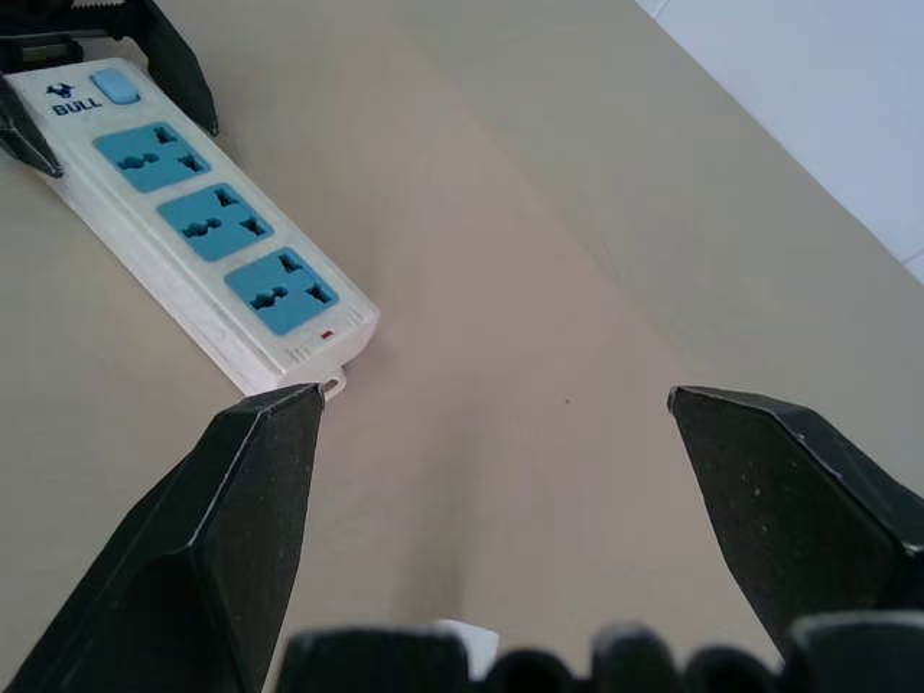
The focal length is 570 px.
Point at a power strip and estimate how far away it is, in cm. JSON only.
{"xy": [270, 309], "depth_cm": 21.4}
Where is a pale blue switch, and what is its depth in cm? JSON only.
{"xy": [110, 80], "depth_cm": 24.1}
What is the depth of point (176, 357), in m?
0.236
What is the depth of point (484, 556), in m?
0.238
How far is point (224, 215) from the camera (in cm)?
22.8
